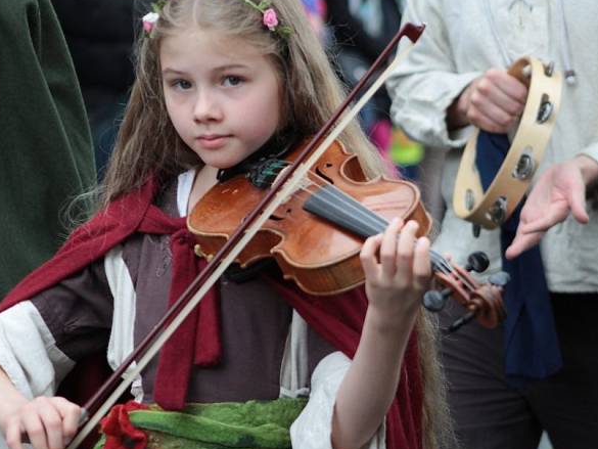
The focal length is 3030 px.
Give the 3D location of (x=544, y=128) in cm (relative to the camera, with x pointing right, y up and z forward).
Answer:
(51, 20, 628)

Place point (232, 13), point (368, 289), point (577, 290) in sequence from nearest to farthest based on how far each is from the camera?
point (368, 289)
point (232, 13)
point (577, 290)

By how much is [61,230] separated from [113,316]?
3.98ft

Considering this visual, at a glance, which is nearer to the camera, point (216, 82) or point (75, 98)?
point (216, 82)

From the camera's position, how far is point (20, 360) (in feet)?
18.1

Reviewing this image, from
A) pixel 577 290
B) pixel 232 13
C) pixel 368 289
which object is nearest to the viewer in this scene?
pixel 368 289

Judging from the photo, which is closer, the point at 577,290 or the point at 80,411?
the point at 80,411

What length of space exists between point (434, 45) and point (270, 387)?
2.01 m

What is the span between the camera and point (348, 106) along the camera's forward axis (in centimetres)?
534

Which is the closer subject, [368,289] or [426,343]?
[368,289]

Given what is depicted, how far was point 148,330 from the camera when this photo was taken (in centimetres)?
548

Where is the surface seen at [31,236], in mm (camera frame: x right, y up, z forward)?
(-592, -27, 6703)

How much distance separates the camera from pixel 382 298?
183 inches

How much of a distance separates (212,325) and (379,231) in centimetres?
71

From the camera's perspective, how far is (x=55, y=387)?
5747mm

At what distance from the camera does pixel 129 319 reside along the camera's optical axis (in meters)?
5.60

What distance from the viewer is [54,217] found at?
6836 millimetres

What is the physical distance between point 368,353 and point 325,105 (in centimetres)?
100

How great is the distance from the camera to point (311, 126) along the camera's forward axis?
570cm

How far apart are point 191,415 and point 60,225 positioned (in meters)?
1.53

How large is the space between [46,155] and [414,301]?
228 cm

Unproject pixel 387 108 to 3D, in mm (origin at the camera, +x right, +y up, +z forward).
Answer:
(449, 583, 15317)

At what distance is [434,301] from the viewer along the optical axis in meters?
4.51
